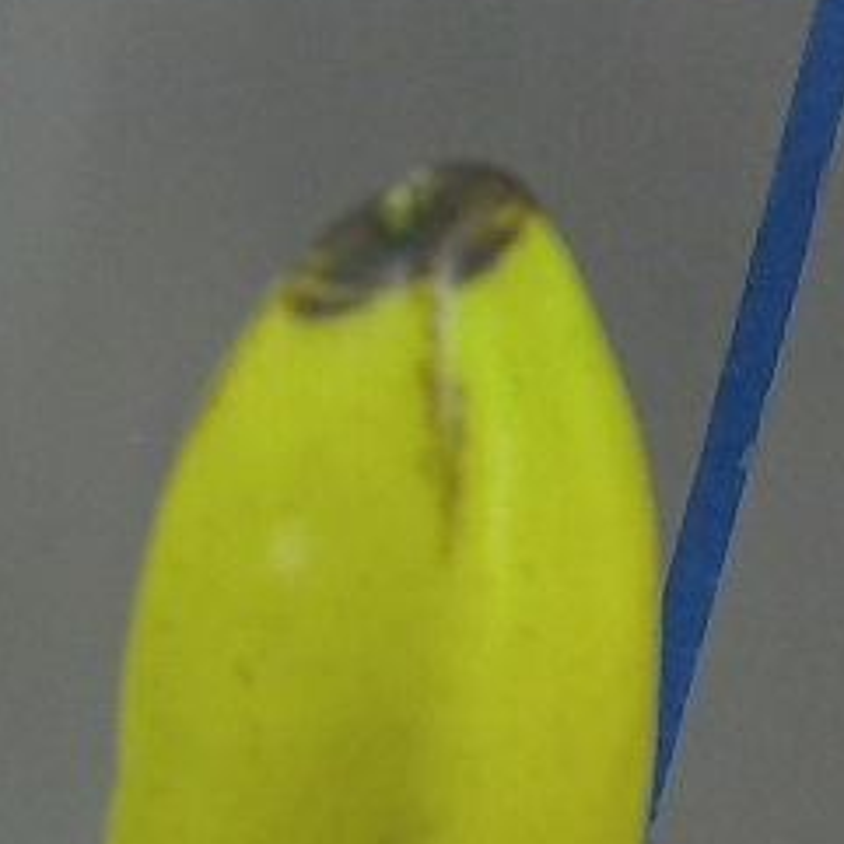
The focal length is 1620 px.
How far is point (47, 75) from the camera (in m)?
0.39
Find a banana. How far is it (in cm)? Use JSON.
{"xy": [390, 684], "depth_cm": 11.3}
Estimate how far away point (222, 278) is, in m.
0.37
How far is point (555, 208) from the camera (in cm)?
34.2
